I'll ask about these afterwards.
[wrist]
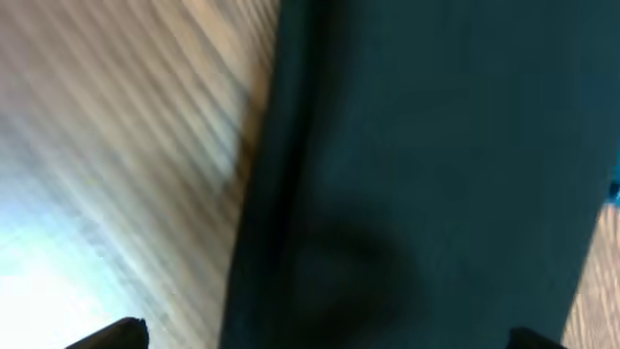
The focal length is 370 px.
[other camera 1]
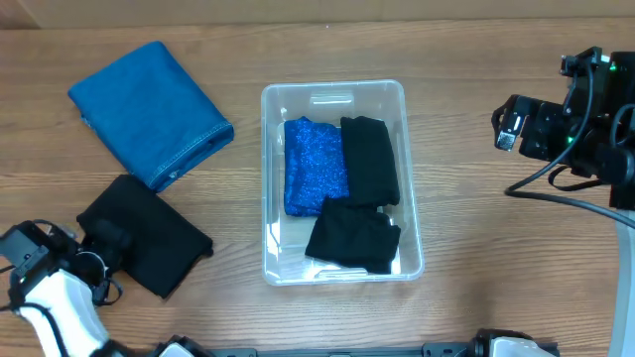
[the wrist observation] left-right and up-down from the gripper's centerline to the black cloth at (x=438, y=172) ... right: 4.1 centimeters and up: 2.5 centimeters
